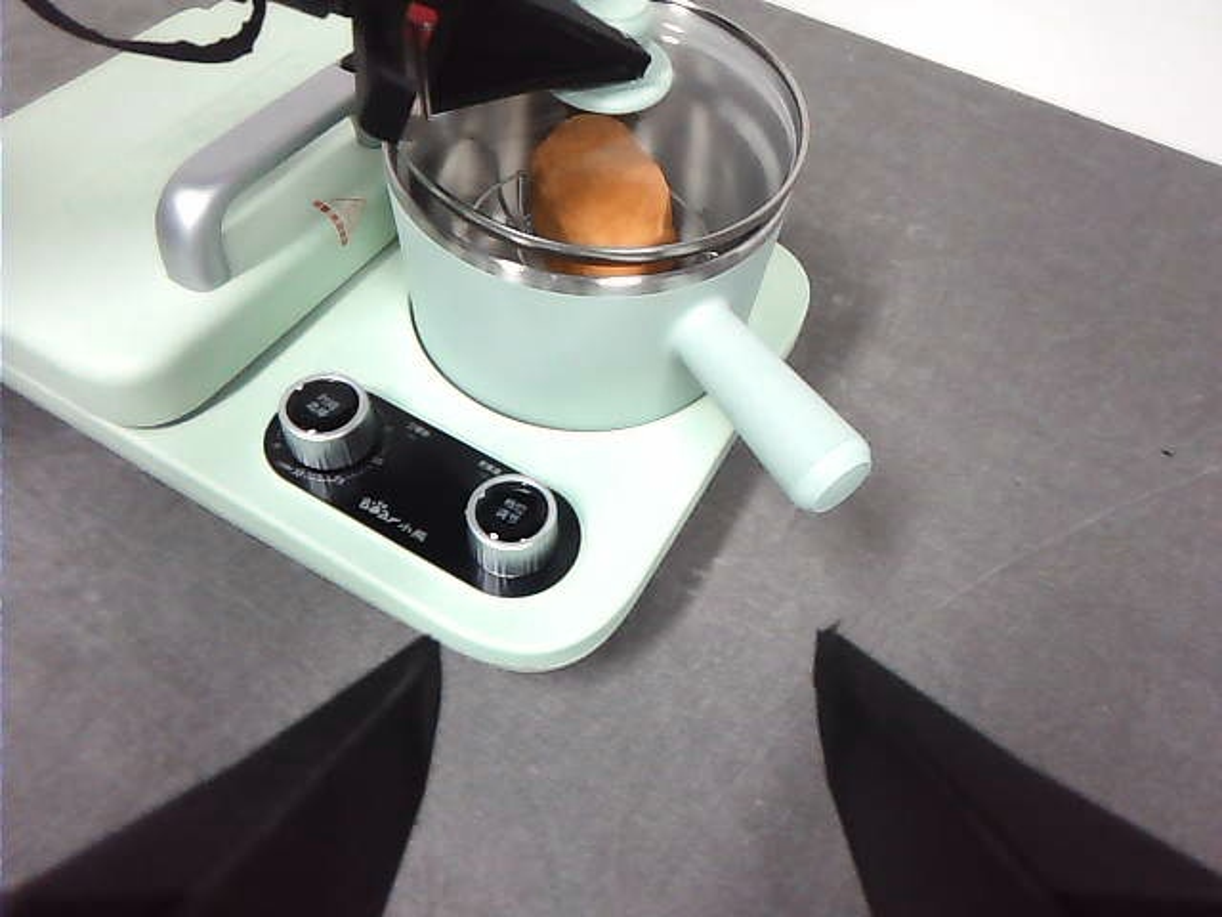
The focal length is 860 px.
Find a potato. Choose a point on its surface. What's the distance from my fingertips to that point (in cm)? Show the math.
Where the fingertips would meet: pixel (633, 662), depth ≈ 12.3 cm
Potato: pixel (598, 184), depth ≈ 32.3 cm
Ahead = object depth - fingertip depth = 32.3 - 12.3 = 20.0 cm
Right of the fingertips ≈ -1.1 cm
Down from the fingertips ≈ -13.2 cm
Straight-line distance = sqrt(ahead^2 + right^2 + down^2) = sqrt(20.0^2 + (-1.1)^2 + (-13.2)^2) = 24.0 cm
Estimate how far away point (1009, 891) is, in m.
0.071
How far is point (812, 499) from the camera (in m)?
0.282
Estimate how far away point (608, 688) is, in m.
0.354
